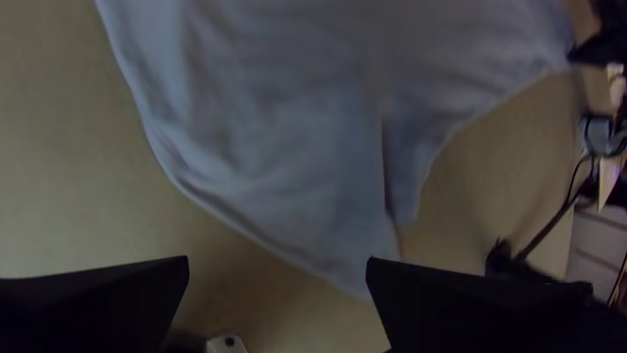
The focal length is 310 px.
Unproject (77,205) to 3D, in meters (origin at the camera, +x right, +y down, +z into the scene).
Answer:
(-0.161, 0.019, 0.163)

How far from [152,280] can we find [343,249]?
0.174 metres

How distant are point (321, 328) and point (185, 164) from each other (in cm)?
17.3

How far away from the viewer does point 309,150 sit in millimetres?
210

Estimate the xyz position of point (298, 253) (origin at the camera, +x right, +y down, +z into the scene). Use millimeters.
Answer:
(-11, 56, 220)

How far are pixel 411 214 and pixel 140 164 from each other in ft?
0.675

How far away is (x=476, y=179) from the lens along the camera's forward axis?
27.4cm

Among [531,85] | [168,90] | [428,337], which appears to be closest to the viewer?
[428,337]

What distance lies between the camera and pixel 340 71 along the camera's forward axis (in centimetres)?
21.1

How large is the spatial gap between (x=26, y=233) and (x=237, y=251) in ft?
0.557

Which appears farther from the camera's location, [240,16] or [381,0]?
[381,0]

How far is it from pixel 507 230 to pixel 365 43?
267mm

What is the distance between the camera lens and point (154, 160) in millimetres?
180

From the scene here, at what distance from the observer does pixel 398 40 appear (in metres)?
0.224

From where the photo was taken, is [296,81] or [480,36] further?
[480,36]

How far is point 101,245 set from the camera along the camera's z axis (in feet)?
0.566

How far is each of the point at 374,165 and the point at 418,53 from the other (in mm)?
104

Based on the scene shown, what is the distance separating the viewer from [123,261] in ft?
0.587

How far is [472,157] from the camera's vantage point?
0.269 m

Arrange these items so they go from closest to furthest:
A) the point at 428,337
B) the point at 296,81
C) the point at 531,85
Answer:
the point at 428,337, the point at 296,81, the point at 531,85

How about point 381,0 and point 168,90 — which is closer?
point 168,90

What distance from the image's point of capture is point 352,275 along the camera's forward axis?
23.7cm

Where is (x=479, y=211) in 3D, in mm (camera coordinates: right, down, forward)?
(173, 35, 282)
